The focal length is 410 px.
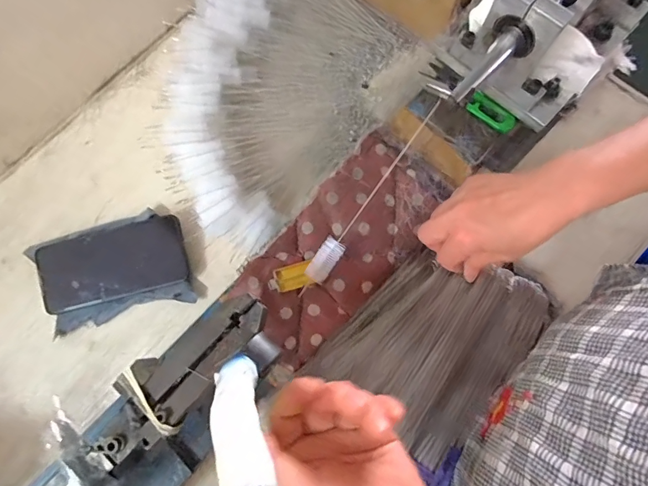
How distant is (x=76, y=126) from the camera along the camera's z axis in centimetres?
51.8

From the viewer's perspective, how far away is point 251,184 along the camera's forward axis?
455 millimetres

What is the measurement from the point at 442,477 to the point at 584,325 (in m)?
0.211

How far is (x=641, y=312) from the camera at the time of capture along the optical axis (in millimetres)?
253

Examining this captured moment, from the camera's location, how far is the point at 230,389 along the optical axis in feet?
0.802

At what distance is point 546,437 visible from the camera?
249 millimetres

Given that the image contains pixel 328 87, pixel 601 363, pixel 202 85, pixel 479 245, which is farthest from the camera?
pixel 328 87

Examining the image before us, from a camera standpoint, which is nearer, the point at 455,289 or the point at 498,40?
the point at 498,40

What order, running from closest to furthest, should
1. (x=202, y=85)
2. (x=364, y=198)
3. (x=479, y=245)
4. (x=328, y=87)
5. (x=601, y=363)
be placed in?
(x=601, y=363) < (x=479, y=245) < (x=364, y=198) < (x=202, y=85) < (x=328, y=87)

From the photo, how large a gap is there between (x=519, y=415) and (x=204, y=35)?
1.604 feet

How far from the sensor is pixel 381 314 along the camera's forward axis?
435 mm

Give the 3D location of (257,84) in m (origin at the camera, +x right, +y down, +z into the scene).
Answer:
(-0.077, -0.185, 0.480)

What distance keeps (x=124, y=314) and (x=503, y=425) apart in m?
0.389

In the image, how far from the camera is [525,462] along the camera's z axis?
25.1 cm

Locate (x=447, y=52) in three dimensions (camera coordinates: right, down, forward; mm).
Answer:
(131, -202, 437)

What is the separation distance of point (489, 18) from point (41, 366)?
1.872 ft

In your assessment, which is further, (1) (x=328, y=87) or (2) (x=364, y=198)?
(1) (x=328, y=87)

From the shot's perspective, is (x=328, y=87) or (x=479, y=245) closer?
(x=479, y=245)

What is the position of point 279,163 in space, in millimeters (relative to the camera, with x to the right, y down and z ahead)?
(-51, -92, 471)

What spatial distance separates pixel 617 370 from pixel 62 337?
0.504 metres

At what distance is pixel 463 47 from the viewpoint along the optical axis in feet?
1.362

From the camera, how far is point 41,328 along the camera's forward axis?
0.449 metres

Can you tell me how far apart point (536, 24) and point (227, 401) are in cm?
36.7
